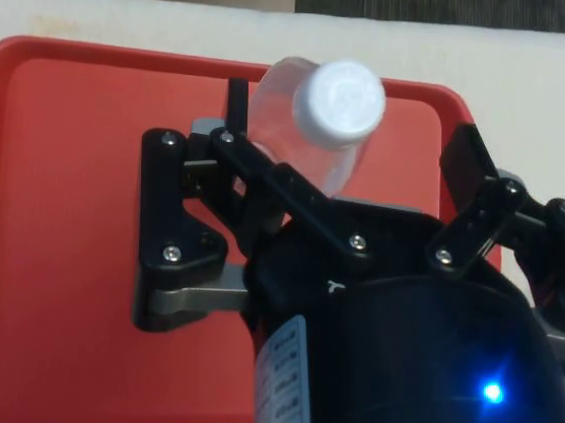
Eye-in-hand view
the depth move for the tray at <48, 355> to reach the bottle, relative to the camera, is closer
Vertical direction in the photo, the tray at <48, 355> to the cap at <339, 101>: up.
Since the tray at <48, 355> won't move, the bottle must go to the left in the image to meet it.
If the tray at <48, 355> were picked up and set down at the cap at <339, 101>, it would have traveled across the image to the right.
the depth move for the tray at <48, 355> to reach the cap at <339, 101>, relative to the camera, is closer
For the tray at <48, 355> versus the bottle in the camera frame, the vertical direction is down.
